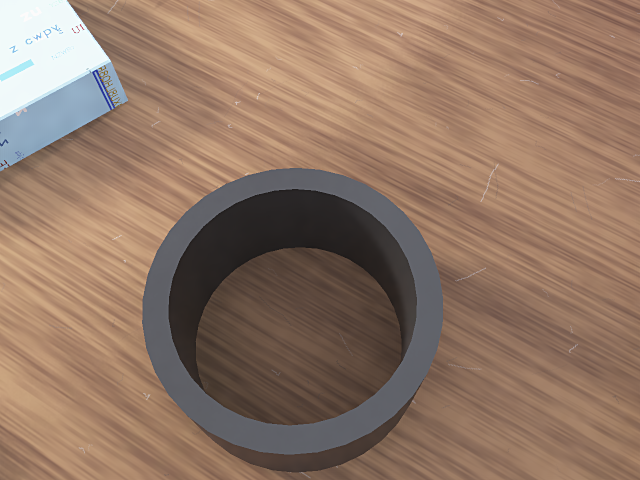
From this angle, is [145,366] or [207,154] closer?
[145,366]

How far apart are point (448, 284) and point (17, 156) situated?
0.597 feet

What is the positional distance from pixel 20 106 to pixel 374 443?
0.597 ft

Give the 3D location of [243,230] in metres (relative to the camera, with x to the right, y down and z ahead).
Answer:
(-0.027, -0.003, 0.247)

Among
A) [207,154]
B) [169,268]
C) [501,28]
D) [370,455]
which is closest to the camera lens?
[169,268]

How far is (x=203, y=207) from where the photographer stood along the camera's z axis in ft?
0.744

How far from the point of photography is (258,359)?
0.836 feet

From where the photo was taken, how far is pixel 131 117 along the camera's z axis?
29.9 cm

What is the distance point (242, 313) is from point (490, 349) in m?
0.093

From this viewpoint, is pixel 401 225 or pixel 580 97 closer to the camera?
pixel 401 225

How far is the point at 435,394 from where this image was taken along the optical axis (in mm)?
249

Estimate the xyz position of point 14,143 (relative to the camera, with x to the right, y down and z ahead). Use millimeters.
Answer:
(-123, -39, 280)

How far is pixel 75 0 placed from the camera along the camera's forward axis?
325 millimetres

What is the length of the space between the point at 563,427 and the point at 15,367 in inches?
7.77

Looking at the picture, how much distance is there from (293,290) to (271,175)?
54 millimetres

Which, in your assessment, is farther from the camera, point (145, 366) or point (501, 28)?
point (501, 28)

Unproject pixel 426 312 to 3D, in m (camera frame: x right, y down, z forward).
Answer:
(0.032, 0.022, 0.211)

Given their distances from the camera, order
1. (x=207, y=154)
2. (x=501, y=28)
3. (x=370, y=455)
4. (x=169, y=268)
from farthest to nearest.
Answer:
(x=501, y=28) → (x=207, y=154) → (x=370, y=455) → (x=169, y=268)

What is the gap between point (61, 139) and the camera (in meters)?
0.294

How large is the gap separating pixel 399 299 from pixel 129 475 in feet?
0.364

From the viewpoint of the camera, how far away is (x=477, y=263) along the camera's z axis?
26.9 cm

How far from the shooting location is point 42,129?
0.930 ft

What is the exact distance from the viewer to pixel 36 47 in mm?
279
